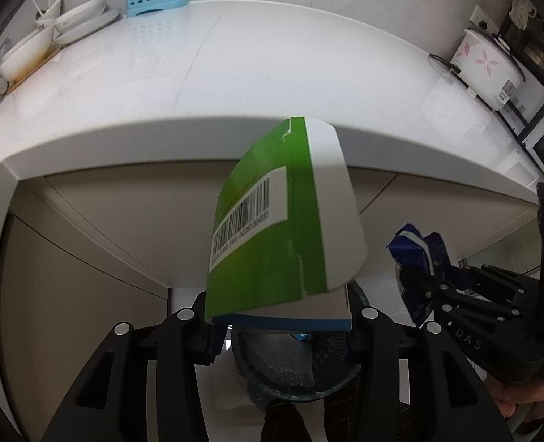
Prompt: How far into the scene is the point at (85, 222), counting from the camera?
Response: 24.0cm

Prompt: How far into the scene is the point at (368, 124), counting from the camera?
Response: 13.3cm

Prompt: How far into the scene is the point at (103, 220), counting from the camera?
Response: 24.1cm

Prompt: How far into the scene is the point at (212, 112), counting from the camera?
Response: 11.6cm

